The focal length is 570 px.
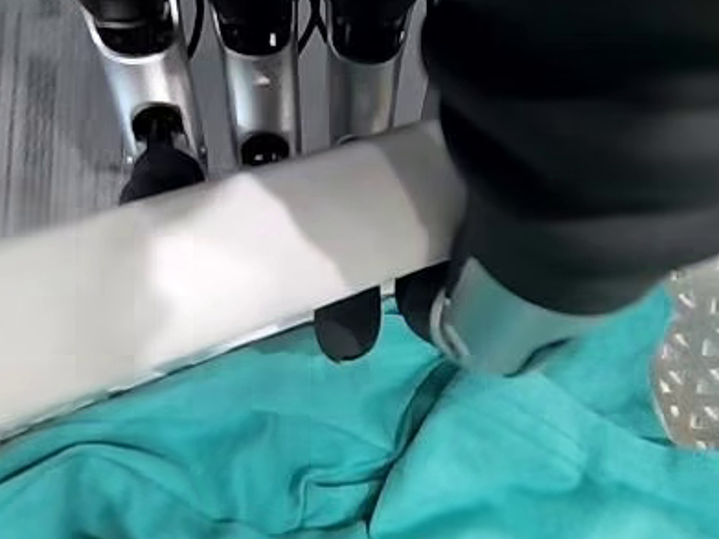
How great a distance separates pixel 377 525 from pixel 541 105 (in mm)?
155

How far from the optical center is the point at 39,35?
0.536 meters

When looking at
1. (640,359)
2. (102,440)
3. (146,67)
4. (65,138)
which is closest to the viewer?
(146,67)

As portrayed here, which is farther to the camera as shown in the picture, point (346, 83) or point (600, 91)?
point (346, 83)

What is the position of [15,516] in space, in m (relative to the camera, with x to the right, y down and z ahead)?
(-0.093, 0.066, 0.154)

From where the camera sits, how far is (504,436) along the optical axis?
0.188 m

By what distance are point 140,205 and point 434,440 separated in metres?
0.127

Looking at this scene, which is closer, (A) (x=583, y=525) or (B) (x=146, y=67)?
(B) (x=146, y=67)

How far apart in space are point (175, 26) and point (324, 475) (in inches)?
5.43

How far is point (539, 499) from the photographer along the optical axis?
0.190 metres

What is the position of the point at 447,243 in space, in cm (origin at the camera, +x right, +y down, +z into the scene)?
(1.6, -0.5, 10.7)

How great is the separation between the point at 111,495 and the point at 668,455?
0.578ft

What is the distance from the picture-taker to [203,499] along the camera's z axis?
0.173 meters

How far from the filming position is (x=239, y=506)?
17.6 centimetres

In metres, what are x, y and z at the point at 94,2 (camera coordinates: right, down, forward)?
(-0.046, -0.046, 0.096)

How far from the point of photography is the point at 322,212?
9.9cm

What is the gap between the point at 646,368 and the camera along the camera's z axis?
0.216 m

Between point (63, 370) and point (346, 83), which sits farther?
point (346, 83)

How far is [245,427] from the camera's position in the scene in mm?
181

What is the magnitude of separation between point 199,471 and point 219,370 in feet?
0.100

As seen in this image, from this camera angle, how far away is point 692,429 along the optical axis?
238 mm

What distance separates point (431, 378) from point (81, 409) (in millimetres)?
107

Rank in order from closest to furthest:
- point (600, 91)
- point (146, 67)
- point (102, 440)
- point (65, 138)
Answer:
point (600, 91) → point (146, 67) → point (102, 440) → point (65, 138)
